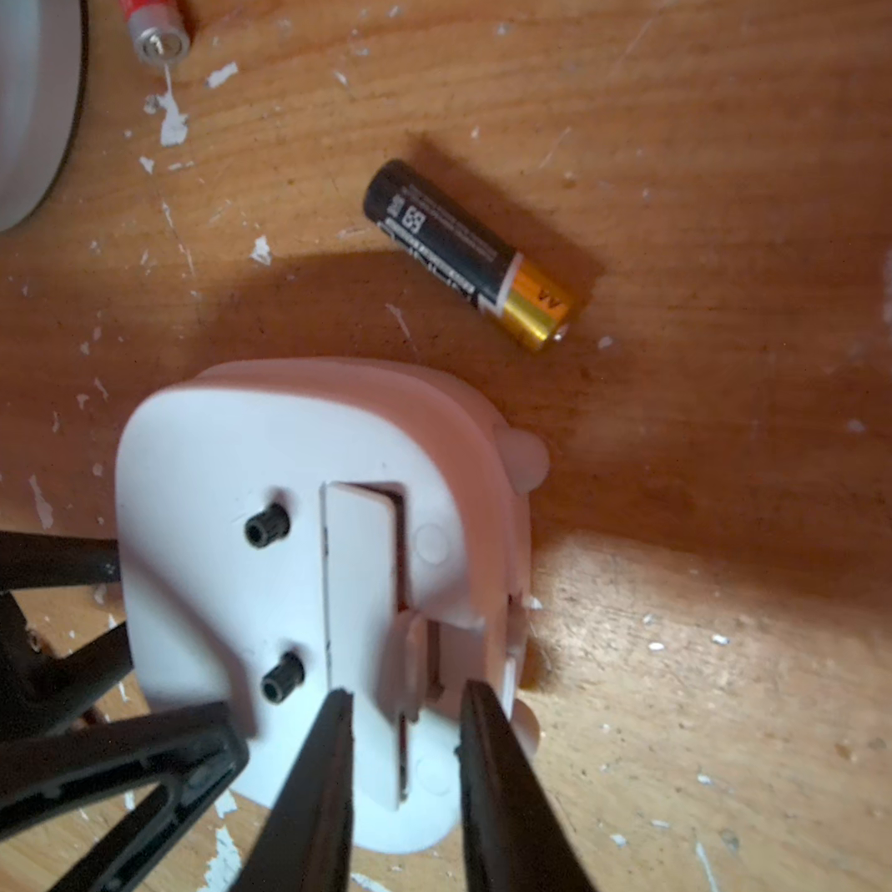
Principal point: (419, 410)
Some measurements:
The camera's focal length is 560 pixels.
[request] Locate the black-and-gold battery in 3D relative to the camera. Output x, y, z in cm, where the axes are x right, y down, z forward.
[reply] (1.2, -2.6, 11.1)
